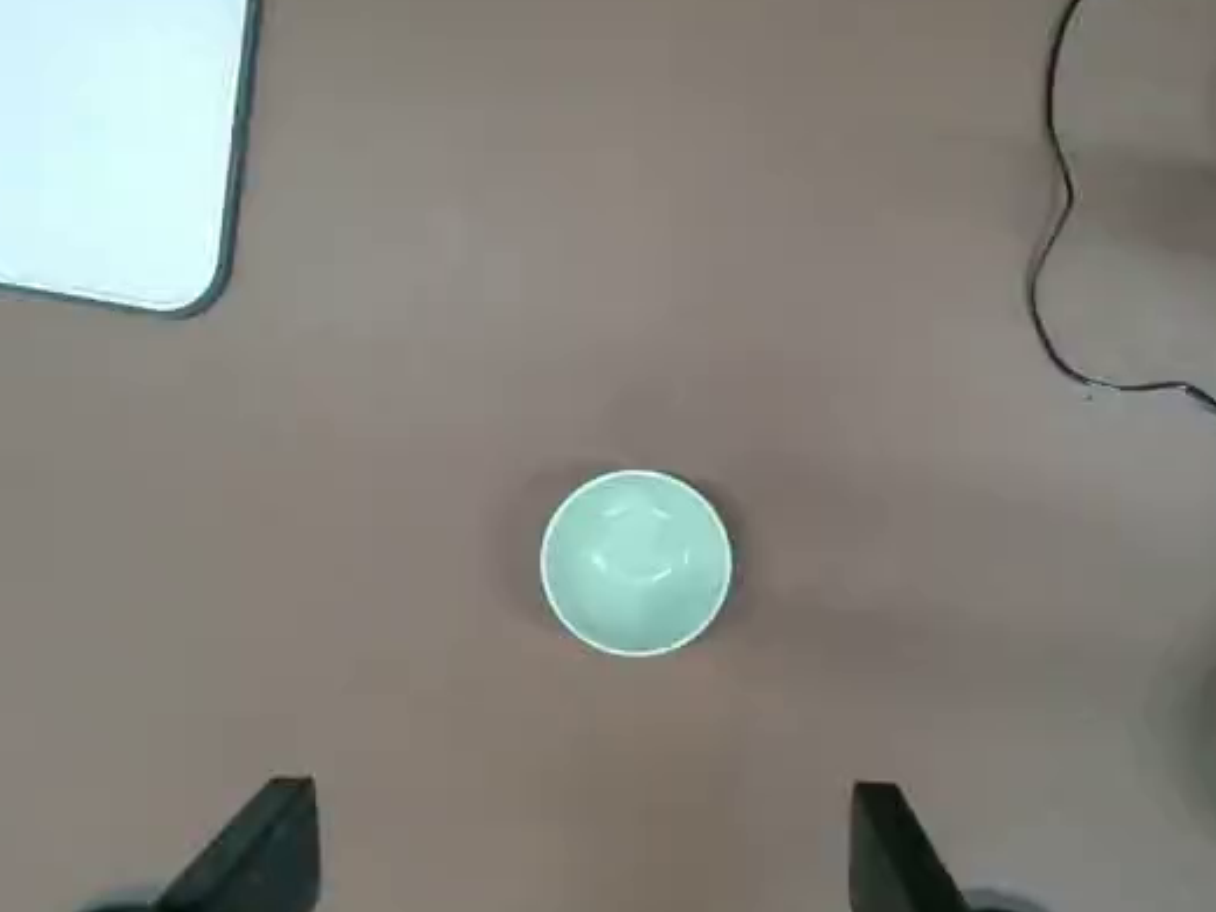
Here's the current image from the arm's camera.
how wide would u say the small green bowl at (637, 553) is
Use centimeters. 12.7 cm
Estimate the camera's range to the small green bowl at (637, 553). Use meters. 0.623 m
